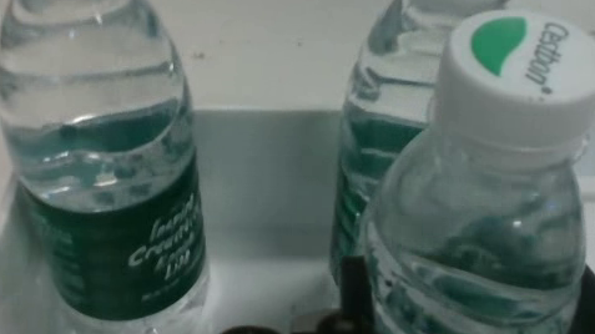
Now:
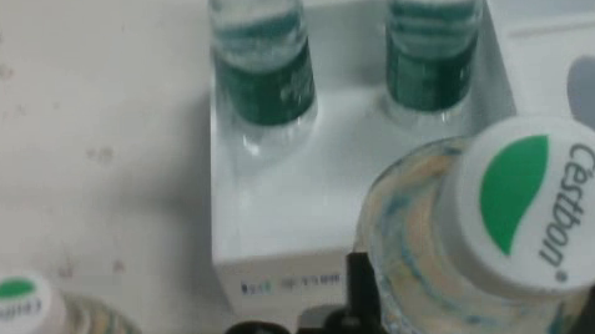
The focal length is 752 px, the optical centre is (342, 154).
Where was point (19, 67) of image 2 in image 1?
out of view
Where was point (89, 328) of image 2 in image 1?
out of view
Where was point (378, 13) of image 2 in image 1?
[329, 139]
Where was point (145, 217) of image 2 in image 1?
out of view
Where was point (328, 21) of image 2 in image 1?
[246, 143]
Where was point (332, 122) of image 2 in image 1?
[234, 315]
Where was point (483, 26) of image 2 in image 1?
hidden
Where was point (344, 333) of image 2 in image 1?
on the gripper
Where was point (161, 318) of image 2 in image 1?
out of view
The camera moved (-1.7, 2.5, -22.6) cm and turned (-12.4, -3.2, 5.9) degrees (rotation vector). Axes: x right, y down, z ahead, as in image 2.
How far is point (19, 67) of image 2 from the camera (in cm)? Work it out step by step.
Same point in image 1: out of view, so can't triangulate
Depth ≈ 61.3 cm
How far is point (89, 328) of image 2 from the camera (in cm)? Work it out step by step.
Same point in image 1: out of view, so can't triangulate
Depth ≈ 32.1 cm
